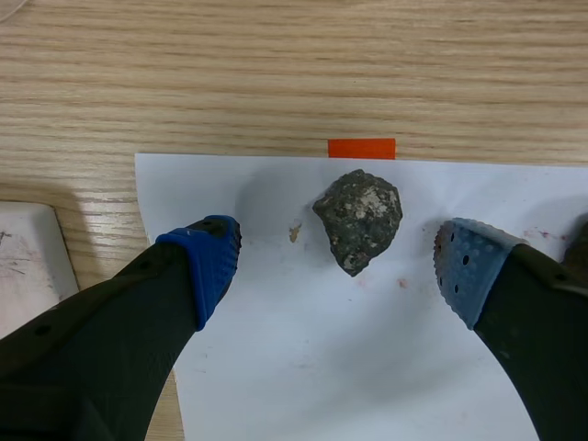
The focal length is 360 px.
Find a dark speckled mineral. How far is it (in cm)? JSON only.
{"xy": [358, 210], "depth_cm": 10.3}
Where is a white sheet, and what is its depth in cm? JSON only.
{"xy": [310, 353], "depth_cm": 14.7}
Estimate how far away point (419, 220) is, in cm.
12.0
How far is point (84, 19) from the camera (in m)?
0.100
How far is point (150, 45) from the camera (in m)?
0.102
